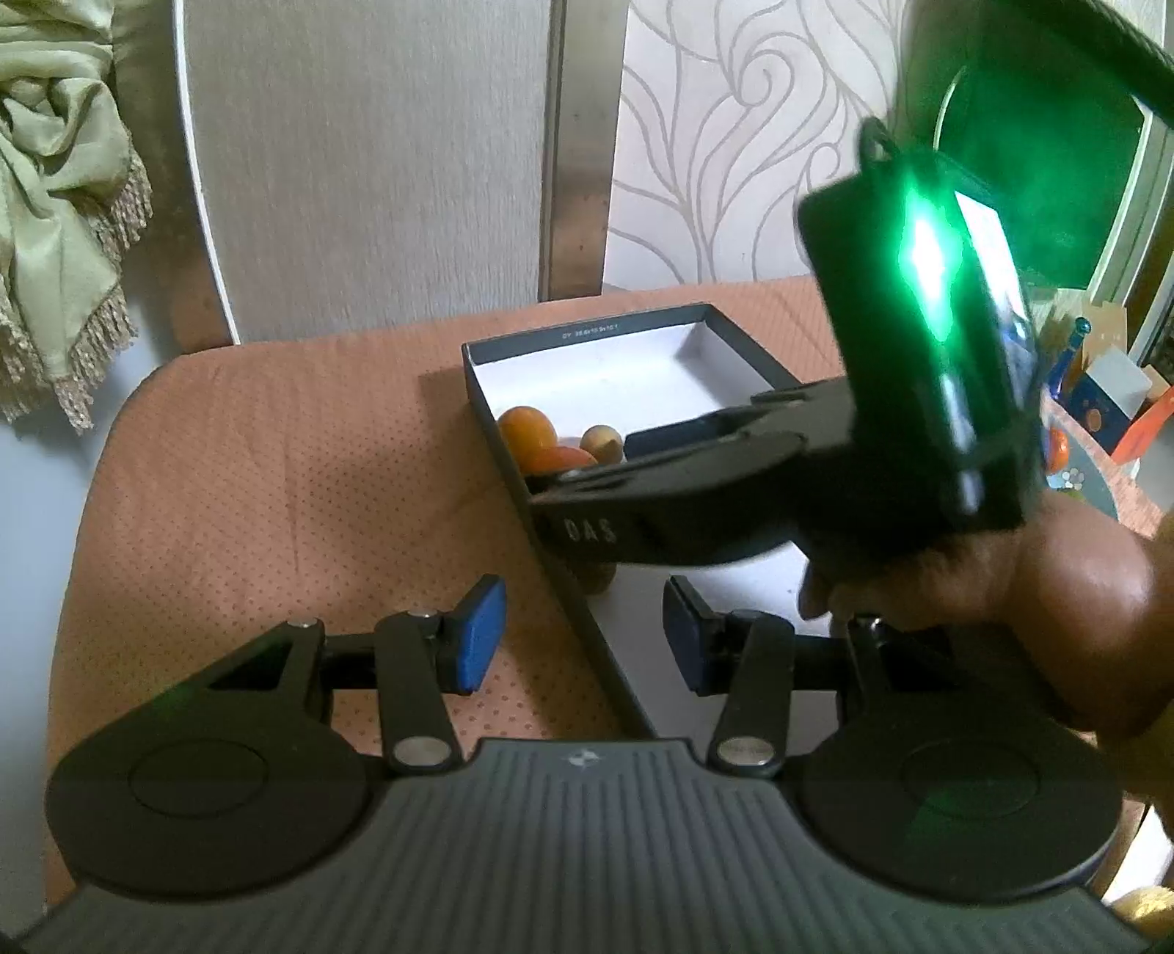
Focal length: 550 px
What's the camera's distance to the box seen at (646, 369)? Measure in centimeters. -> 36.3
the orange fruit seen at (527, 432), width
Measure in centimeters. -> 2.5
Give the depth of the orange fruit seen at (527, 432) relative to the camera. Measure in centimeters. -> 27.4
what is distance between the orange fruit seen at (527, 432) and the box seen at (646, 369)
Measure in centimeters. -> 12.3
